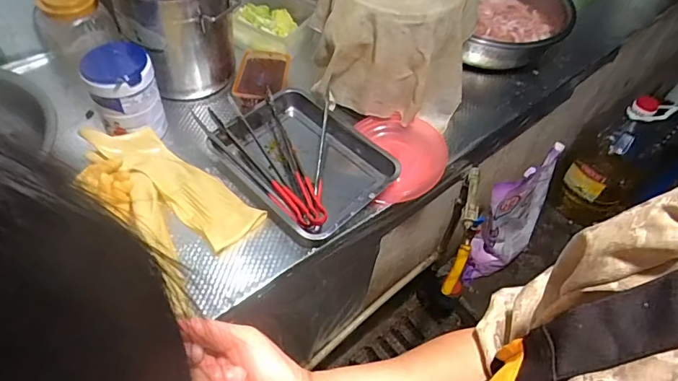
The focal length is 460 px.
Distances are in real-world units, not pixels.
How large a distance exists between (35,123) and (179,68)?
30.9 cm

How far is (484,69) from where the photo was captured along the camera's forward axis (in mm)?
1118

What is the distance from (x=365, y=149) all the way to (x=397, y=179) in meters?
0.097

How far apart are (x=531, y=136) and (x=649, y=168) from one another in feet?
2.174

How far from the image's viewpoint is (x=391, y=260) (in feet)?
3.846

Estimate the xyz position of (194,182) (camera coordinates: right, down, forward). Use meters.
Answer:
(-0.281, -0.015, 0.895)

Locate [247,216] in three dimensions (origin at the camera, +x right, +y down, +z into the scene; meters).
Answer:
(-0.170, 0.048, 0.858)

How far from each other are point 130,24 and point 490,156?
2.784ft

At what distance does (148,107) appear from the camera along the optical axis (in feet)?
3.030

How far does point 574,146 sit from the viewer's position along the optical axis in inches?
62.10

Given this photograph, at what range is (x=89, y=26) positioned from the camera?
99.2 cm

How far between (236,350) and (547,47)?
1.014 meters

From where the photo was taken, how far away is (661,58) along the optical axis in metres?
1.585

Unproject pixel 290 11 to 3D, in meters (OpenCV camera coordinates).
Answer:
(-0.131, -0.482, 1.241)

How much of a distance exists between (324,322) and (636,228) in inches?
37.48

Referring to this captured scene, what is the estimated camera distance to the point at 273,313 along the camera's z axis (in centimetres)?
92.5

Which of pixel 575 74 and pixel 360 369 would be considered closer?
pixel 360 369

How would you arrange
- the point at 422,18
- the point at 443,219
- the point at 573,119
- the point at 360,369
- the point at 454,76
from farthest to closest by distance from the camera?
the point at 573,119, the point at 443,219, the point at 454,76, the point at 422,18, the point at 360,369

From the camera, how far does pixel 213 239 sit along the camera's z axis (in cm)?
83.6

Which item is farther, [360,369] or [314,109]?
[314,109]

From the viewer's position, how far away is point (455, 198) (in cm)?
114.5

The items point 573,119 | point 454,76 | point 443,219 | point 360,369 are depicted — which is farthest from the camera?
point 573,119

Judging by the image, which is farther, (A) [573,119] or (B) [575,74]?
(A) [573,119]
